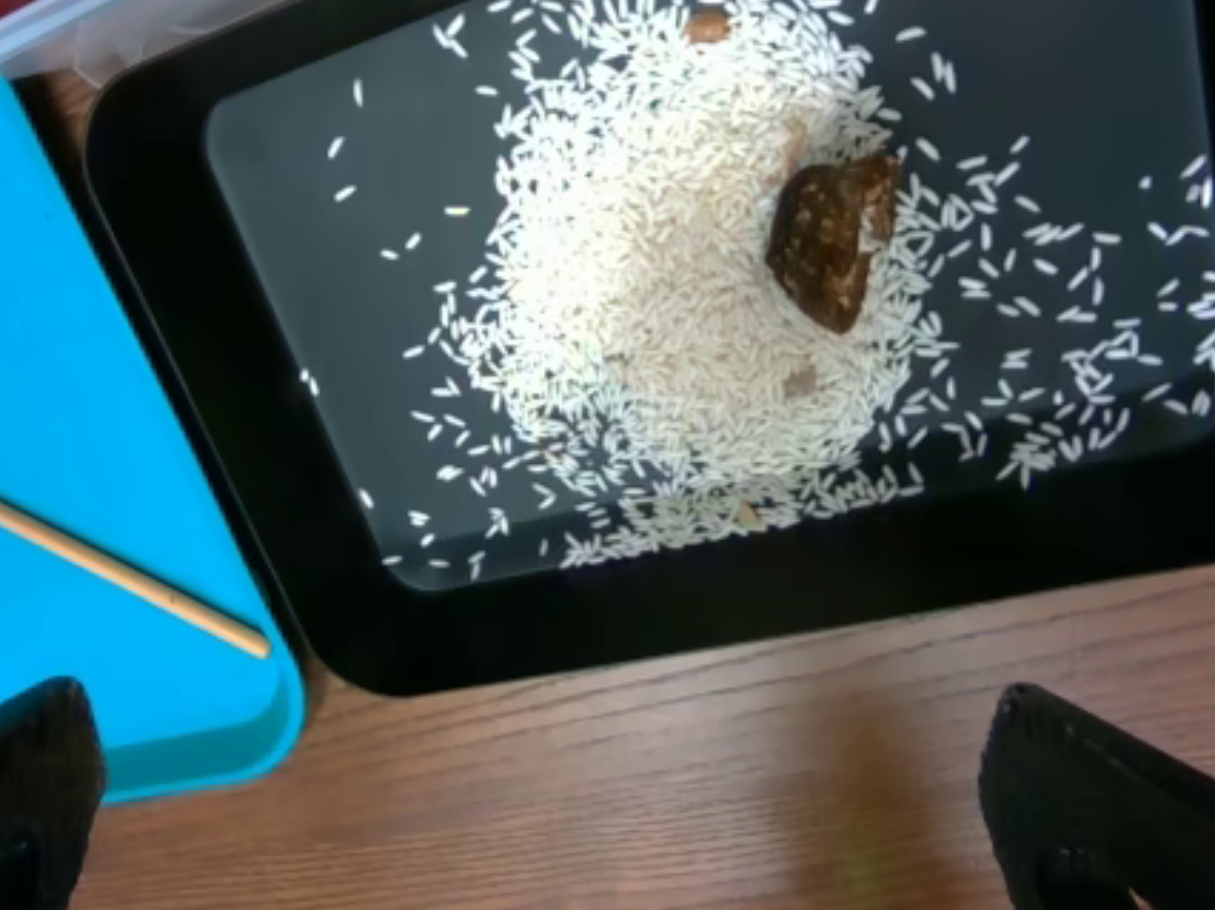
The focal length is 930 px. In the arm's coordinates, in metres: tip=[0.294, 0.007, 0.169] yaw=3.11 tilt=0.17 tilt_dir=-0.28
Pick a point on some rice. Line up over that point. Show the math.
Rice: at (660, 312)
Going straight down, the gripper lands at: (644, 285)
Gap right in the picture ≈ 0.004 m
Gap up in the picture ≈ -0.007 m
Picture right, in the arm's axes = (cos(yaw), sin(yaw)) = (cos(3.11), sin(3.11)) = (-1.000, 0.032)
Picture up, in the arm's axes = (-sin(yaw), cos(yaw)) = (-0.032, -1.000)
Move = gap right × picture right + gap up × picture up = 0.004 × (-1.000, 0.032) + (-0.007) × (-0.032, -1.000) = (-0.004, 0.007) m
New position = tip + move = (0.294, 0.007) + (-0.004, 0.007) = (0.290, 0.014) m
Length of the move = √((-0.004)² + 0.007²) = 0.008 m
Lined up before moving (within 0.02 m)? 0.008 < 0.02, so yes
